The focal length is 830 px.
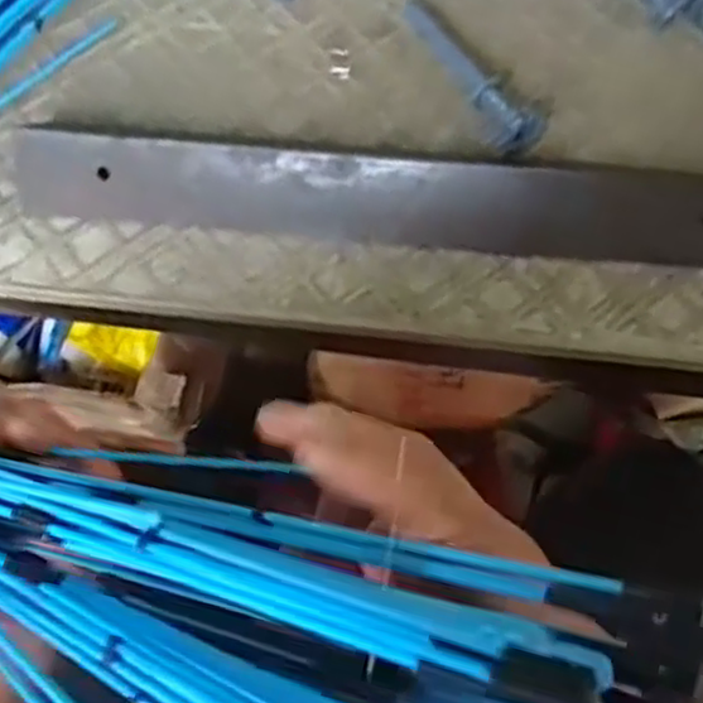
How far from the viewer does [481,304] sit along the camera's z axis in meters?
0.355

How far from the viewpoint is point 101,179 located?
1.236ft

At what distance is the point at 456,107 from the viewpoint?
0.394 m

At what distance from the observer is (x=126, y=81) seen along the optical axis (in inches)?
16.31

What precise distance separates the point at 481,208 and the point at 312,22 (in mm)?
135

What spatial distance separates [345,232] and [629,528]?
0.991 ft

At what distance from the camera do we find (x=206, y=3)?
0.429 m

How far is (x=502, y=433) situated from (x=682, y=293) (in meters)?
0.689

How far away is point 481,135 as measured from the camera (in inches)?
15.16

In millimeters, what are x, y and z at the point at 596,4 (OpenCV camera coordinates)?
(123, -169, 415)

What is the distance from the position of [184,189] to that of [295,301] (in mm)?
68

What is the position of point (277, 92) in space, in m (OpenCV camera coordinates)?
(-0.031, -0.118, 0.405)

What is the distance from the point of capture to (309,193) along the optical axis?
0.369 m

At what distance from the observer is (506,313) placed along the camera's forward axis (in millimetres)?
352

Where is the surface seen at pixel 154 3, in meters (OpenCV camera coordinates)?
(-0.090, -0.164, 0.430)

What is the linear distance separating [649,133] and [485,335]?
5.06 inches

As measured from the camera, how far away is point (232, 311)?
36.0cm
